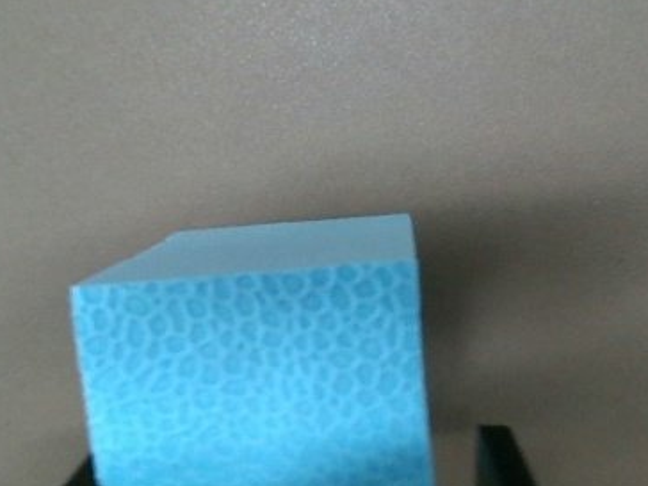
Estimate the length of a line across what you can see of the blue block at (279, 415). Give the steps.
Actual size ≈ 5.7 cm
Endpoints: (89, 431), (424, 404)
Apparent size = √((424 - 89)² + (431 - 404)²) = 336 px
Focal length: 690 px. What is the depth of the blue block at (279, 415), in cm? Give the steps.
Depth = focal length × actual size / apparent size = 690 × 5.7 / 336 = 11.7 cm
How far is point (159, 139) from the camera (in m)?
0.170
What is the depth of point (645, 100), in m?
0.162
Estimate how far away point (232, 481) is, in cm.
11.8
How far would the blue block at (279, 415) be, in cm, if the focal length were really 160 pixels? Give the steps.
Depth = focal length × actual size / apparent size = 160 × 5.7 / 336 = 2.7 cm
